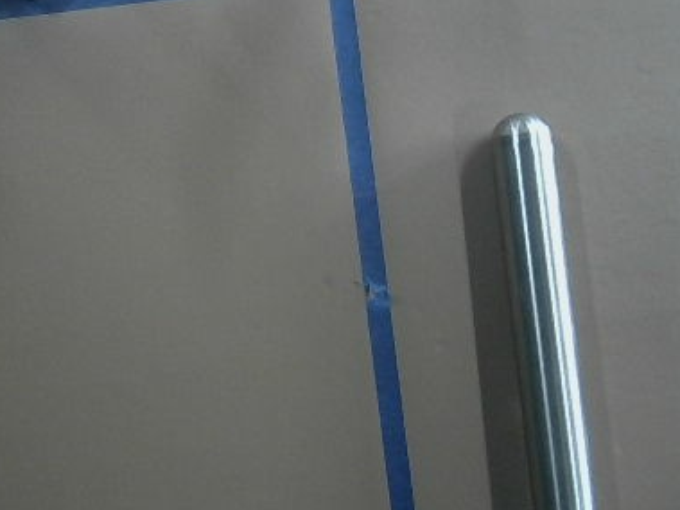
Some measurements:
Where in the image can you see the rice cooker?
The camera can't see the rice cooker from here.
Check whether the camera can see a steel rod. Answer yes or no.
yes
